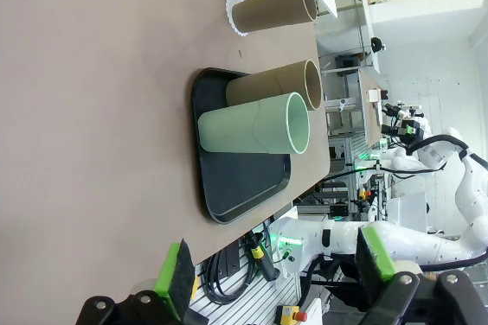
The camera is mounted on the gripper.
Along whichever side is longest, how long is the pale mint green tumbler? A rough figure will do. Tell me briefly.
Answer:
7 inches, roughly.
I'm about to grab the pale mint green tumbler. How wide is it? A rough figure will do. Tell me briefly.
Answer:
I'd say 3 inches.
Measure the straight-line distance from the tan cup at (289, 4) to the tray at (237, 181). A rough figure will do. Tell me briefly.
Answer:
Around 13 inches.
Would you say the tray or the pale mint green tumbler is farther from the camera? Tell me briefly.
Answer:
Farther: the tray
Depth to the tan cup at (289, 4), please. A rough figure will do. Tell me briefly.
Answer:
I'd estimate 21 inches.
